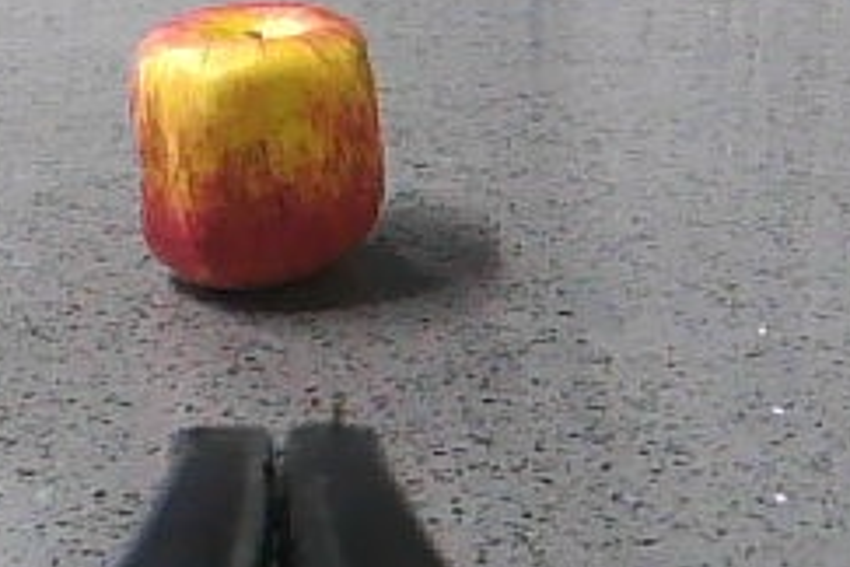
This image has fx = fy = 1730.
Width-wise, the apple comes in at 2.4 inches.
